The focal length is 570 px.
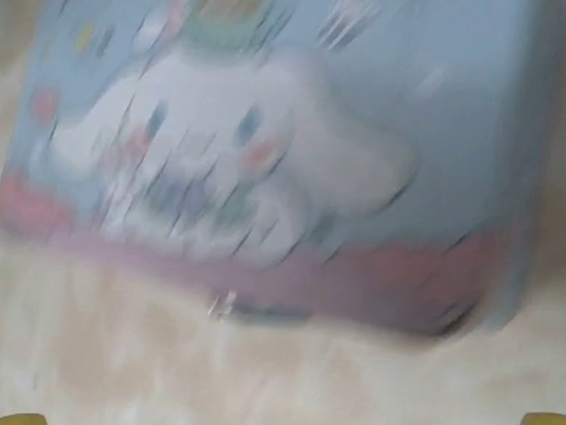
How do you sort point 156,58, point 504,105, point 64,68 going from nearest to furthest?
point 504,105 → point 156,58 → point 64,68

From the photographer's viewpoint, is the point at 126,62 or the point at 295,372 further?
the point at 295,372

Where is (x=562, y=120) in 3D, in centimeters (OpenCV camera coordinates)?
(9.1, -3.0, 18.5)

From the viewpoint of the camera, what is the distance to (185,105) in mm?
167

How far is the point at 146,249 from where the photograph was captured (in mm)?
165

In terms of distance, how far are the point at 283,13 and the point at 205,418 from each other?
0.163 meters

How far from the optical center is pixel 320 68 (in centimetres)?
14.6

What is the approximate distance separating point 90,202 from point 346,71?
0.093m

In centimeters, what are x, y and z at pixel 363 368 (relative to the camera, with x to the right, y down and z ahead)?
(2.9, 5.6, 20.4)

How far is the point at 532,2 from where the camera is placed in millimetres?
124

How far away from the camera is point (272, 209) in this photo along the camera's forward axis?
0.146 metres

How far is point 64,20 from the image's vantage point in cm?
20.5

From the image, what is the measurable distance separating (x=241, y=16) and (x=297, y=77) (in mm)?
29

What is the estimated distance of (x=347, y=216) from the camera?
0.135 meters

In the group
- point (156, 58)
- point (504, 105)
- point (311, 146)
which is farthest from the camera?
point (156, 58)

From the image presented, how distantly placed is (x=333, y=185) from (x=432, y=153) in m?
0.025

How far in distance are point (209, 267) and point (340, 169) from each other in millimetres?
45

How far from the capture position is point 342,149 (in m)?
0.139

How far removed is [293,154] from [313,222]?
0.019 meters

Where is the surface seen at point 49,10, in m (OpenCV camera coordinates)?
(-0.087, -0.075, 0.211)

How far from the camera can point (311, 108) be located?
0.145 meters

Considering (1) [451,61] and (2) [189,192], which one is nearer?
(1) [451,61]

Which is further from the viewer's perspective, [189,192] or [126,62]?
[126,62]
